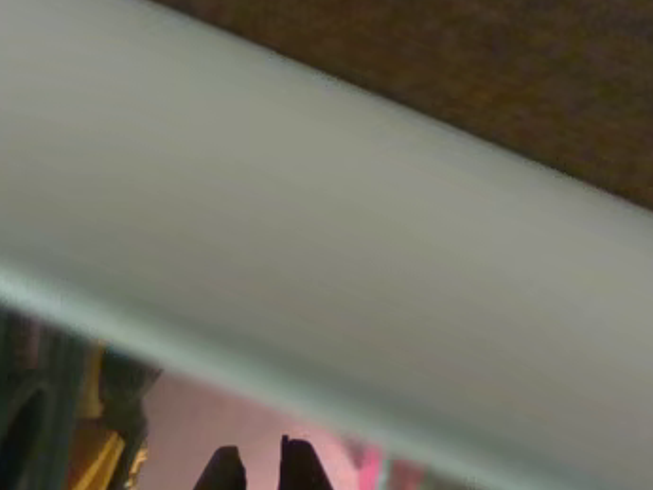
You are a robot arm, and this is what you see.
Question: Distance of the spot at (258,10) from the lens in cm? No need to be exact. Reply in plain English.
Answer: Measured from the camera, the spot at (258,10) is 10 centimetres away.

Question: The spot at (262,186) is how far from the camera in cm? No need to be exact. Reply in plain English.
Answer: Relative to the camera, the spot at (262,186) sits at a depth of 10 centimetres.

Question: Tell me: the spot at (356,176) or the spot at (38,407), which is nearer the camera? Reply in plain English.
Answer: Of the spot at (356,176) and the spot at (38,407), nearest the camera position is the spot at (38,407).

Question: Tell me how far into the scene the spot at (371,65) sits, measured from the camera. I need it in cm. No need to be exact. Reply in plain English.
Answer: In this image, the depth of the spot at (371,65) is roughly 10 centimetres.

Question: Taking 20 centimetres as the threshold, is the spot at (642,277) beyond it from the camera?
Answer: no

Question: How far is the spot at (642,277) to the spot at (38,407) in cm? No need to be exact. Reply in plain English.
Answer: Going straight from the spot at (642,277) to the spot at (38,407) covers 10 centimetres.

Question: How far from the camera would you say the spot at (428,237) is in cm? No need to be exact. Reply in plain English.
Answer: The distance between the lens and the spot at (428,237) is 10 centimetres.

